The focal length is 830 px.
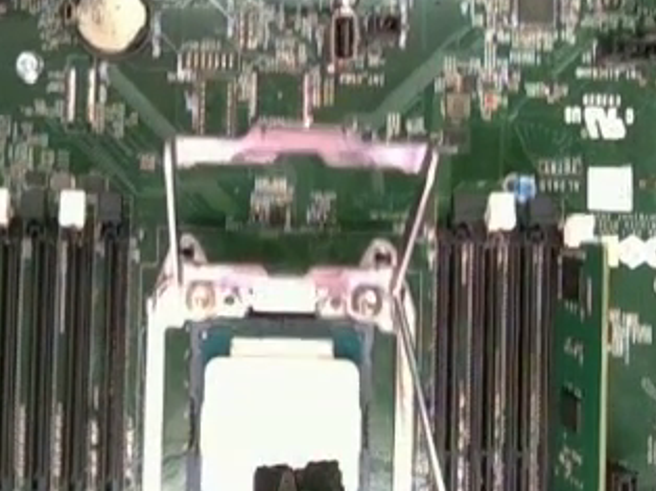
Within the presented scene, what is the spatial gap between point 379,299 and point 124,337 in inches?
2.86

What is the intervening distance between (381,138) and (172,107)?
0.200ft

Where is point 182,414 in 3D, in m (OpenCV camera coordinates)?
(-0.041, 0.047, 0.237)

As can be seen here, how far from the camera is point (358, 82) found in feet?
0.786

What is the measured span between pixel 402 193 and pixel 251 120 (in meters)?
0.048

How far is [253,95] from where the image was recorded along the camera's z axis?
0.236 m

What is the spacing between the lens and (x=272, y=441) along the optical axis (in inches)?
9.15

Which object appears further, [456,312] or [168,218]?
[456,312]

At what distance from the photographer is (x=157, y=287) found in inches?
9.17

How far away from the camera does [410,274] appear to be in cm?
24.4

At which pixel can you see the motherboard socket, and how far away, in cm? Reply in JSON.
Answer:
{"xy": [174, 358], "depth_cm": 23.6}

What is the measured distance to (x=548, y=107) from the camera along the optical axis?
246 millimetres

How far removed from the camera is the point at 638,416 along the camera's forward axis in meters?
0.255

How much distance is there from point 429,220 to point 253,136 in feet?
0.183

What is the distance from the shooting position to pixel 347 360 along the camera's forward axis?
0.237 meters

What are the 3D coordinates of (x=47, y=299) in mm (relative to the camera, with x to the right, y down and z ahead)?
(-80, 15, 231)
